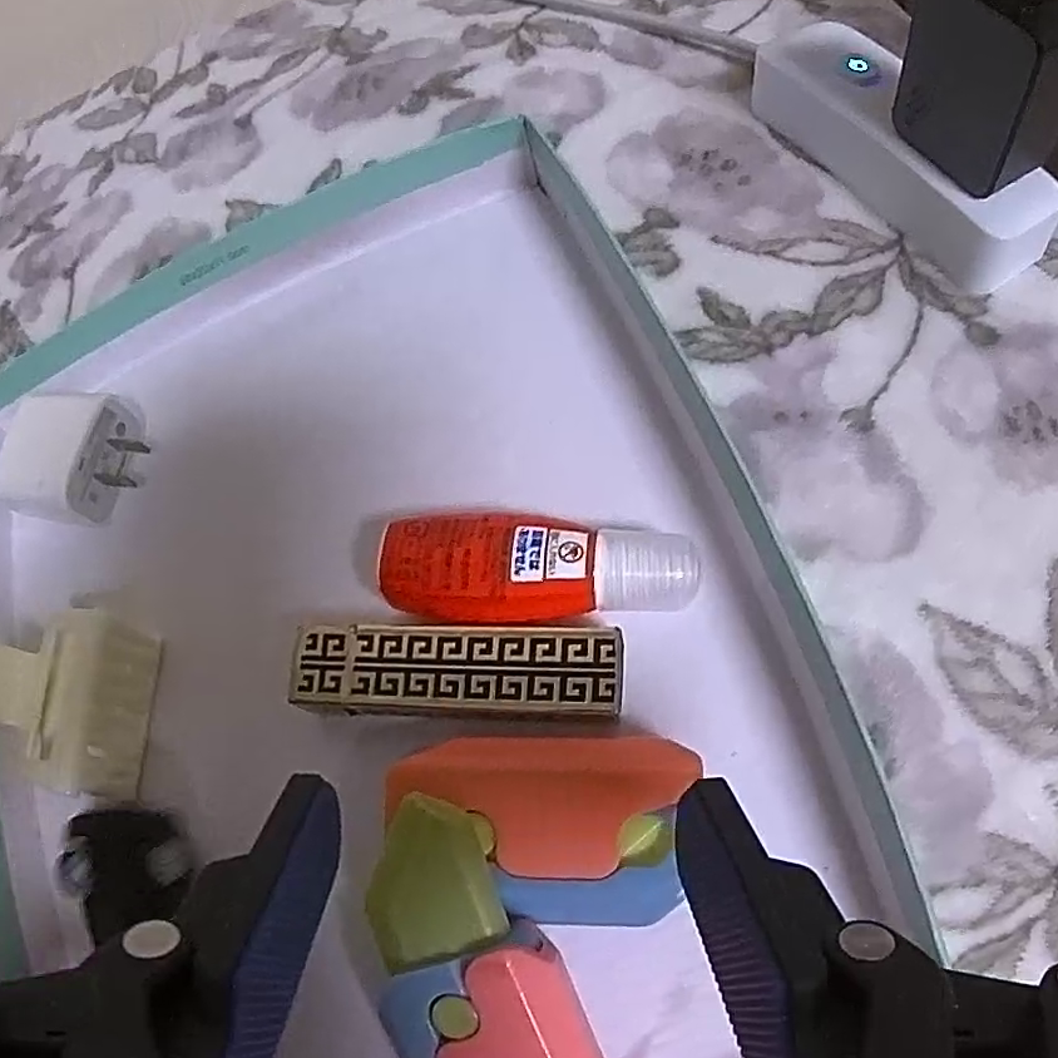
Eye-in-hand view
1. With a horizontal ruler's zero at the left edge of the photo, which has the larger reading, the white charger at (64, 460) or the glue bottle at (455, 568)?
the glue bottle
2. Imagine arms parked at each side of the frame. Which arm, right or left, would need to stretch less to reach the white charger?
left
